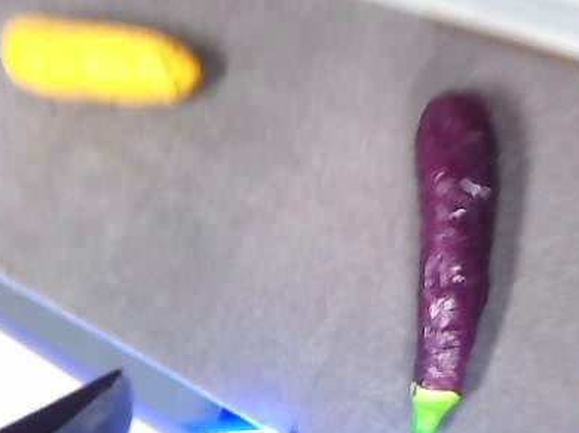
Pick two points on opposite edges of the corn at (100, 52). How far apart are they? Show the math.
True size ≈ 4.5 cm
Edge pixels: (96, 101), (104, 22)
Apparent size = √((104 - 96)² + (101 - 22)²) = 79 px
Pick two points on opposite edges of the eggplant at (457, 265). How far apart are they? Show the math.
True size ≈ 3.1 cm
Edge pixels: (421, 265), (488, 266)
Apparent size = √((488 - 421)² + (266 - 265)²) = 67 px
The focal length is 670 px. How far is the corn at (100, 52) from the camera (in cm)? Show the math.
Distance from the camera = focal length × true size / apparent size = 670 × 4.5 / 79 = 38.2 cm
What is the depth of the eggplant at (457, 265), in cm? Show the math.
Distance from the camera = focal length × true size / apparent size = 670 × 3.1 / 67 = 31.0 cm
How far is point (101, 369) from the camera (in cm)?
40.6
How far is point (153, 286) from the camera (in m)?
0.397
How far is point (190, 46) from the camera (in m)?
0.406
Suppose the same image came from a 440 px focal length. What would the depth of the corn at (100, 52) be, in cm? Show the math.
Distance from the camera = focal length × true size / apparent size = 440 × 4.5 / 79 = 25.1 cm
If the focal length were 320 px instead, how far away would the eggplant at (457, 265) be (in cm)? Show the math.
Distance from the camera = focal length × true size / apparent size = 320 × 3.1 / 67 = 14.8 cm
